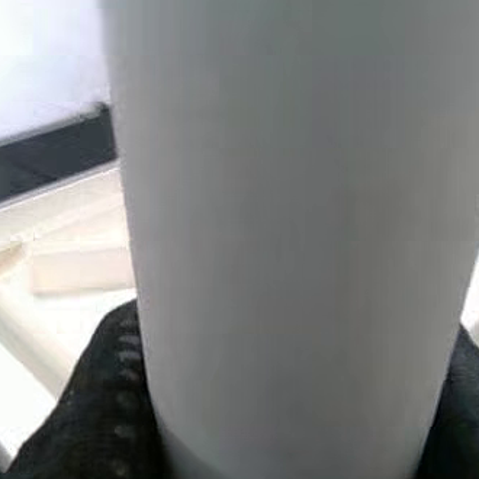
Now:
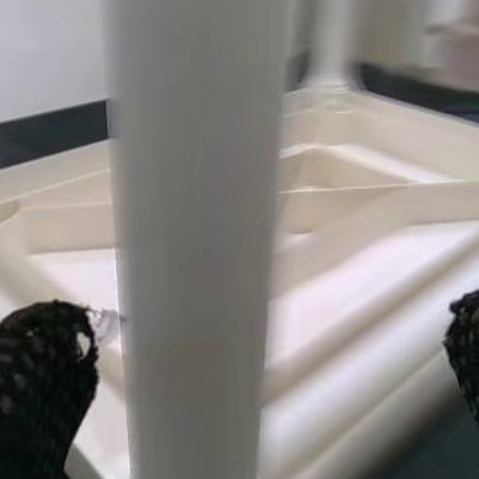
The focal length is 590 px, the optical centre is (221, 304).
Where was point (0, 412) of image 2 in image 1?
on the gripper
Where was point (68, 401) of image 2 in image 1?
on the gripper
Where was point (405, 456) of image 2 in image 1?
out of view
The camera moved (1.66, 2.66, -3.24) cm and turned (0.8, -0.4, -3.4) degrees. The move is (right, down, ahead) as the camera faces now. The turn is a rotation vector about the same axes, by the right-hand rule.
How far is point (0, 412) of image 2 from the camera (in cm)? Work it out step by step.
Match in image 1: it moves with the camera, so can't triangulate
Estimated depth ≈ 6.9 cm
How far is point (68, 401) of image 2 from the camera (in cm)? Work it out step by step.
Match in image 1: it moves with the camera, so can't triangulate
Estimated depth ≈ 8.8 cm
